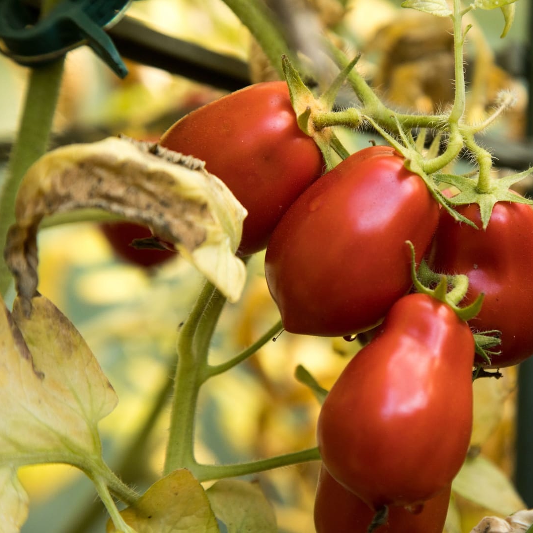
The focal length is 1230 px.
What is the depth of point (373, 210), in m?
0.376
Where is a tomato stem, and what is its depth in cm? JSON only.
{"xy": [21, 163], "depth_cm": 47.2}
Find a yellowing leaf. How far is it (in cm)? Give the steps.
Location: (134, 200)
Edges: (19, 191), (242, 219)
Apparent size = sqrt((242 - 19)**2 + (219 - 191)**2) = 225 px
True size ~ 6.6 cm
Depth = focal length * true size / apparent size = 1230 * 6.6 / 225 = 36.1 cm
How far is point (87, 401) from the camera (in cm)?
40.8
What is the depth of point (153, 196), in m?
0.358
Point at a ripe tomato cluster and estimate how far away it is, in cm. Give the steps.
Location: (377, 295)
Edges: (271, 83), (441, 526)
Apparent size = sqrt((441 - 271)**2 + (526 - 83)**2) = 474 px
True size ~ 14.8 cm
Depth = focal length * true size / apparent size = 1230 * 14.8 / 474 = 38.4 cm
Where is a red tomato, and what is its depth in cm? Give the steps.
Location: (401, 408)
Edges: (369, 505), (439, 302)
Apparent size = sqrt((439 - 369)**2 + (505 - 302)**2) = 215 px
True size ~ 6.3 cm
Depth = focal length * true size / apparent size = 1230 * 6.3 / 215 = 36.0 cm
